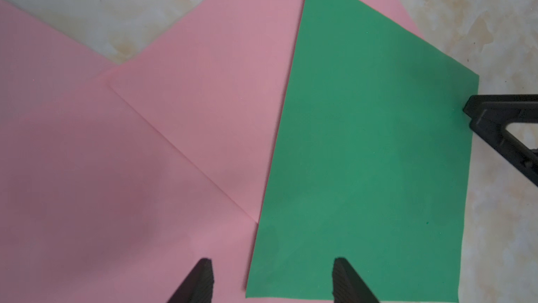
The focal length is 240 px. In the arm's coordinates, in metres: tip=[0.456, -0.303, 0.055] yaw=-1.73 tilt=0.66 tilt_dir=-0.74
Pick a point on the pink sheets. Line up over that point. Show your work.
Pink sheets: pixel (49, 207)
Going straight down, the gripper lands at: (246, 240)
Gap right in the picture ≈ -0.087 m
Gap up in the picture ≈ 0.025 m
Picture right, in the arm's axes = (cos(yaw), sin(yaw)) = (cos(-1.73), sin(-1.73)) = (-0.159, -0.987)
Picture up, in the arm's axes = (-sin(yaw), cos(yaw)) = (0.987, -0.159)
Move = gap right × picture right + gap up × picture up = -0.087 × (-0.159, -0.987) + 0.025 × (0.987, -0.159) = (0.039, 0.082) m
New position = tip + move = (0.456, -0.303) + (0.039, 0.082) = (0.495, -0.221) m
Distance to move = √(0.039² + 0.082²) = 0.091 m
Lined up to begin with (within 0.02 m)? 0.091 ≥ 0.02, so no
